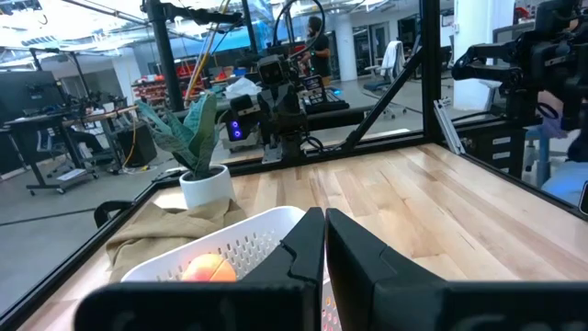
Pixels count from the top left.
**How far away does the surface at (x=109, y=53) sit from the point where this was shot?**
The camera is 4021 millimeters from the surface at (x=109, y=53).

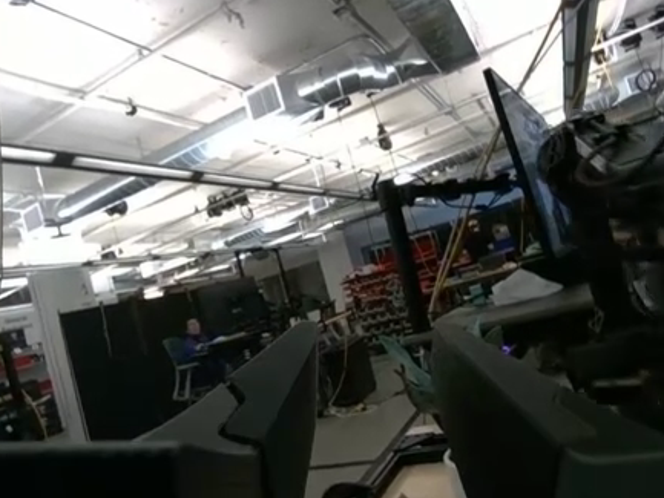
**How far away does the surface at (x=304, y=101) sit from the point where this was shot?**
The camera is 3567 millimeters from the surface at (x=304, y=101).

